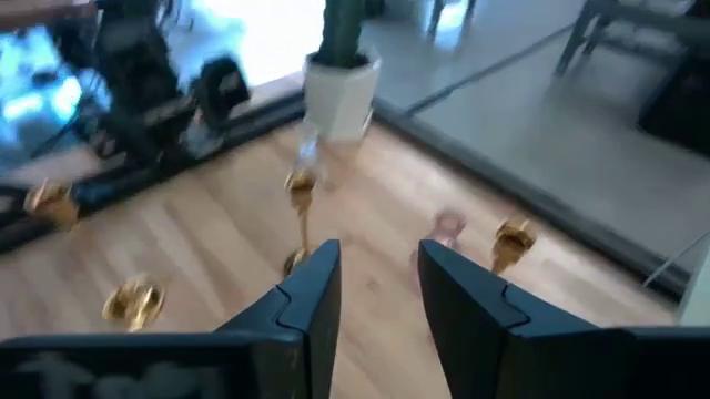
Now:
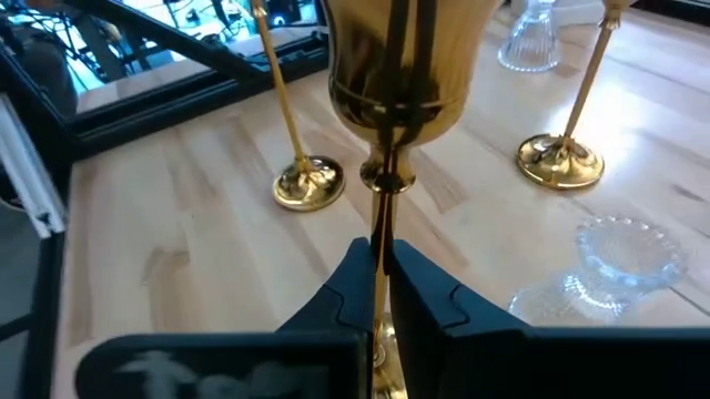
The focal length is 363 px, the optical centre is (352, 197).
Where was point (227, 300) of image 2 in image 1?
out of view
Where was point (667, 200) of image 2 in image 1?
[361, 292]
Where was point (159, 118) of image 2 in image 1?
out of view
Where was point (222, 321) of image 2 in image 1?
out of view
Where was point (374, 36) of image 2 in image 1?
moved
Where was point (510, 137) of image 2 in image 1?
[284, 250]
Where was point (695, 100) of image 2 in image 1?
[396, 213]
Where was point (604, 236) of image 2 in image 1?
hidden
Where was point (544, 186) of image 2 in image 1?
hidden
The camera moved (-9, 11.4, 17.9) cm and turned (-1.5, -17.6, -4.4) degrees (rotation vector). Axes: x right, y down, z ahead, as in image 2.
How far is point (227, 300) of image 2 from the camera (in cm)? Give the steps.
Same point in image 1: out of view, so can't triangulate
Estimated depth ≈ 25.3 cm
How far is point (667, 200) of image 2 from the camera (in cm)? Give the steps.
Same point in image 1: (361, 292)
Lens distortion: small
With the camera's turn undone = (361, 292) rotated by (1.5, 17.6, 4.4) degrees = (469, 292)
Disparity in x = 469 − 667 = -198 px
Pixels from centre = 469 − 352 = 117 px
Depth = (focal length × move right − pixels from centre × move ahead) ÷ disparity = (363 × (-9) − 117 × 17.9) ÷ (-198) = (-3267 − 2094.3) ÷ (-198) = -5361.3 ÷ (-198) = 27.1 cm
